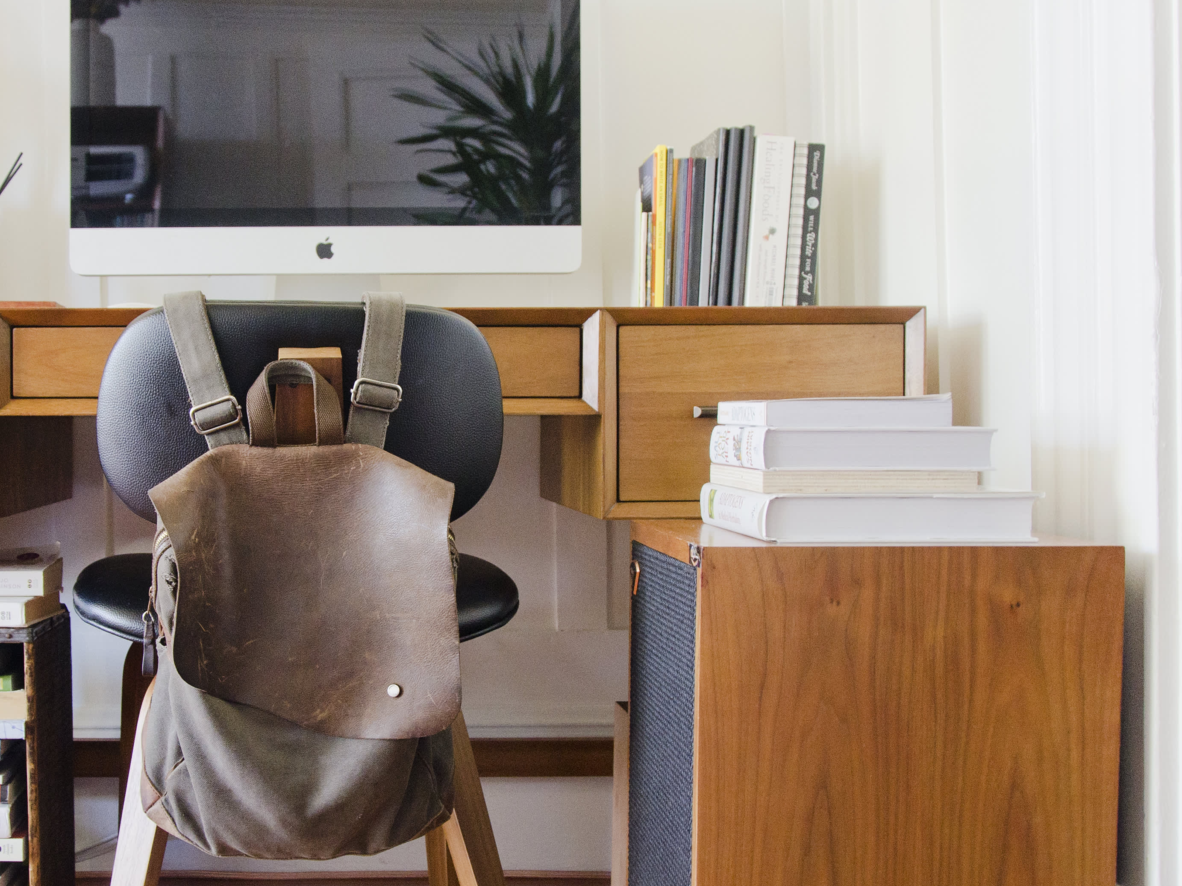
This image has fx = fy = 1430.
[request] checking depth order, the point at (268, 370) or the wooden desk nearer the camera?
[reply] The point at (268, 370) is in front.
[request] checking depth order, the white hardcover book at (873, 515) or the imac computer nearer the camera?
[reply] The white hardcover book is in front.
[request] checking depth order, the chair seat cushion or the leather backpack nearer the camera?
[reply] The leather backpack is in front.
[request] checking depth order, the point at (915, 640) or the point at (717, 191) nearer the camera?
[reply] The point at (915, 640) is in front.
